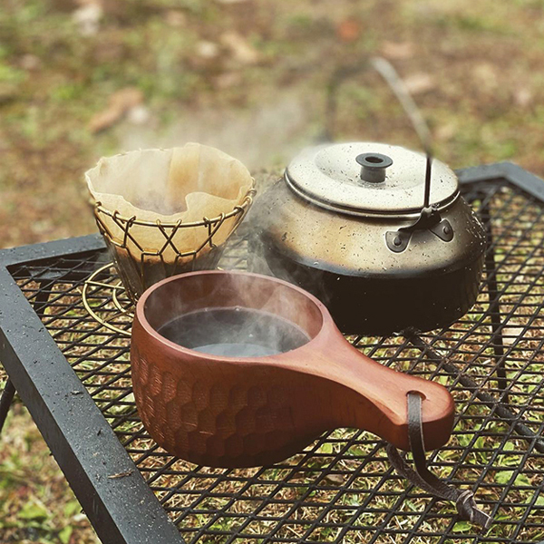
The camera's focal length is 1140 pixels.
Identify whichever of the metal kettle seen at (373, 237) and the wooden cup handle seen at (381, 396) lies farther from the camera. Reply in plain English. The farther one is the metal kettle.
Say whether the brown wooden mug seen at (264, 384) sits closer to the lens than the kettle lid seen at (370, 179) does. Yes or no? Yes
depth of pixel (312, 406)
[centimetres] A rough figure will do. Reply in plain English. Approximately 58 centimeters.
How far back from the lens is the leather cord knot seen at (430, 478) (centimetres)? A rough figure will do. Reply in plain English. It's 58 centimeters away.
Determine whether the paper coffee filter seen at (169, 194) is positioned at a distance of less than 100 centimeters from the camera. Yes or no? Yes
